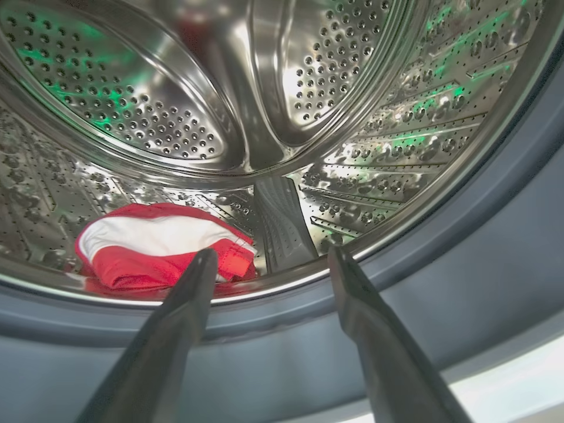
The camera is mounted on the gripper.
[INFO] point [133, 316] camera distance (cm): 18
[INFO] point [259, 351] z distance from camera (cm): 16
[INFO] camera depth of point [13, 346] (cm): 15
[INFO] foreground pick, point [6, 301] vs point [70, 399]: point [70, 399]
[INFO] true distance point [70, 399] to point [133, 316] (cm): 5
